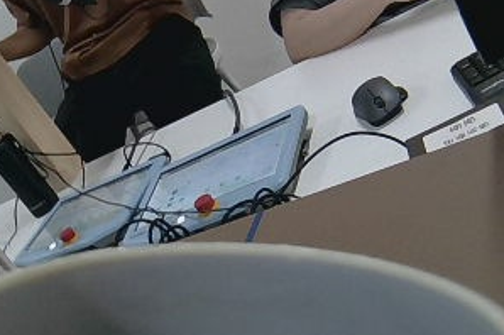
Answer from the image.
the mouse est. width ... 2.5 inches
